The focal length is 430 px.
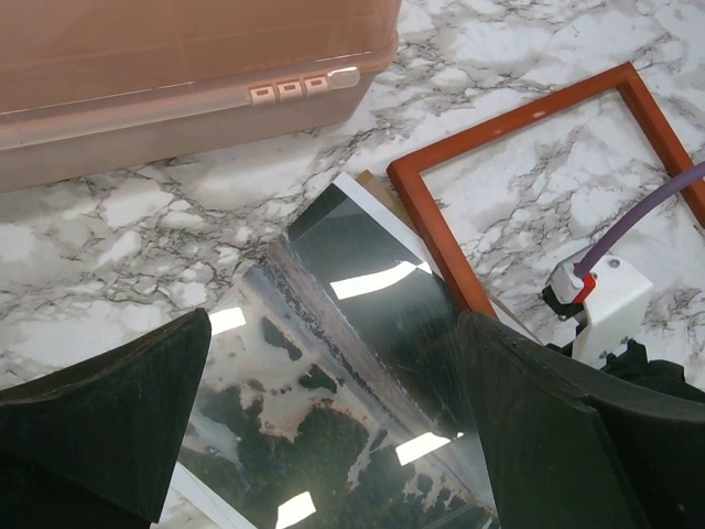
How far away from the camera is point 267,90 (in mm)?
300

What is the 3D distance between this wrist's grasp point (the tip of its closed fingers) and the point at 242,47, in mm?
228

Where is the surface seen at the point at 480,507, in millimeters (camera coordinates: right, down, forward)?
(111, 210, 379)

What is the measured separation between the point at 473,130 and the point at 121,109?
32.3 cm

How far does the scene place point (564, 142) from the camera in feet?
1.578

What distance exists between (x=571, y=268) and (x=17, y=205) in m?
0.434

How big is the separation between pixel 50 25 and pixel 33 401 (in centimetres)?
24.5

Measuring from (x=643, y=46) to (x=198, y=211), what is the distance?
570 millimetres

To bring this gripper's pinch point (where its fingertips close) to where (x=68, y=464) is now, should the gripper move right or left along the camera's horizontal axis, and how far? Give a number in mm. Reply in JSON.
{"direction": "left", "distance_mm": 44}

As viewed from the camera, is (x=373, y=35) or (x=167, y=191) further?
(x=167, y=191)

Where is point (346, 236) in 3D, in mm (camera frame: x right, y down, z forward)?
(-8, -31, 403)

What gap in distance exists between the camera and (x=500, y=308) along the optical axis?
42.0 centimetres

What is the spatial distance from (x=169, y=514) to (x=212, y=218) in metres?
0.244

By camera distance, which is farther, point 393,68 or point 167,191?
point 393,68

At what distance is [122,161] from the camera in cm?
35.8

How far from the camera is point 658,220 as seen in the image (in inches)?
19.05

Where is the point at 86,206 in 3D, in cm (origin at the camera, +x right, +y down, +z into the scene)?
(-23.3, -5.5, 37.1)

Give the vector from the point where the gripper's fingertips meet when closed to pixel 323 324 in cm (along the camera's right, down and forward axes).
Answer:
(-2.2, 3.0, 23.4)

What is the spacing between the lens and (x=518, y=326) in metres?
0.420

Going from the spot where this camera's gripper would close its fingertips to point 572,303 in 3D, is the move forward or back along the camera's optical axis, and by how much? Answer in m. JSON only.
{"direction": "forward", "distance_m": 0.119}

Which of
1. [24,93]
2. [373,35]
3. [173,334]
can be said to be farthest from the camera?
[373,35]

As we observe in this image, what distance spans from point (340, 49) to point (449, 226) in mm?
198

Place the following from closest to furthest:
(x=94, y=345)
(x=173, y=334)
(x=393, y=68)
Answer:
(x=173, y=334) → (x=94, y=345) → (x=393, y=68)

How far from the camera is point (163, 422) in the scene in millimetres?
113

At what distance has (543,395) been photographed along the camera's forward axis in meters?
0.088

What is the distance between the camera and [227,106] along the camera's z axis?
29.5cm

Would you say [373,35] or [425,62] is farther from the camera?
[425,62]
